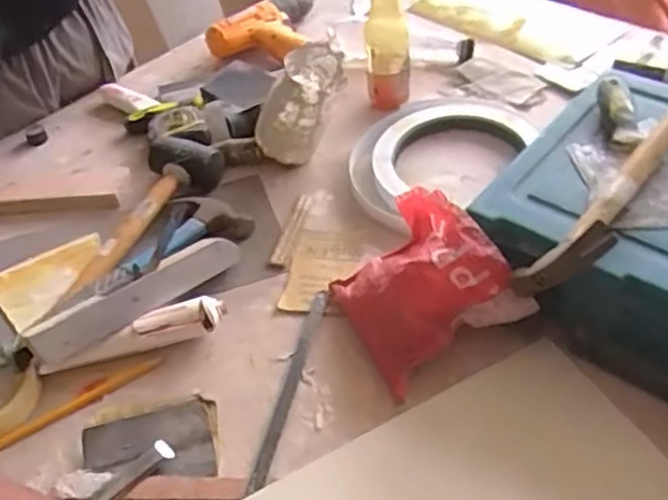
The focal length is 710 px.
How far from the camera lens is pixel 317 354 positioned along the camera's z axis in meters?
0.664

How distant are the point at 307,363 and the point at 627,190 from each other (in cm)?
32.1

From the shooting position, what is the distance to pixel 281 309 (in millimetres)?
705

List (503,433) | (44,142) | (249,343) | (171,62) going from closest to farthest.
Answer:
1. (503,433)
2. (249,343)
3. (44,142)
4. (171,62)

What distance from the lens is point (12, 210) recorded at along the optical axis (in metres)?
0.844

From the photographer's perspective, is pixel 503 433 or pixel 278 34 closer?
pixel 503 433

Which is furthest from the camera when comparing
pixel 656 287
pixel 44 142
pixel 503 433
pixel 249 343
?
pixel 44 142

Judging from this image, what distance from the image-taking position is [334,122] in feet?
2.956

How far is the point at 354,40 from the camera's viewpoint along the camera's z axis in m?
1.007

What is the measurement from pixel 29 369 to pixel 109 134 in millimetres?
387

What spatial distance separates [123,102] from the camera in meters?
0.982

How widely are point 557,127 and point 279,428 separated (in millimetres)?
397

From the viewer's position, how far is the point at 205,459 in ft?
1.967

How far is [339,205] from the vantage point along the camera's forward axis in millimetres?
807

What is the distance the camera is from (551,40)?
992 mm

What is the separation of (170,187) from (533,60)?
0.515m

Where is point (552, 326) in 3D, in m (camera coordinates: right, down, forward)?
(0.193, 0.068, 0.625)

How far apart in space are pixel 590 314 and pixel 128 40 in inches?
33.87

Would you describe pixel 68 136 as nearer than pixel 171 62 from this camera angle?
Yes

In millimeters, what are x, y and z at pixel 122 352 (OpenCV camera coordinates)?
(-194, 94, 666)

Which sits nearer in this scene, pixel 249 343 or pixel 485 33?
pixel 249 343

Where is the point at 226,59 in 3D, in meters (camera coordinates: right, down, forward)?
(-0.156, -0.276, 1.030)

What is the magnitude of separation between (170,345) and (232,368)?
6.4 centimetres
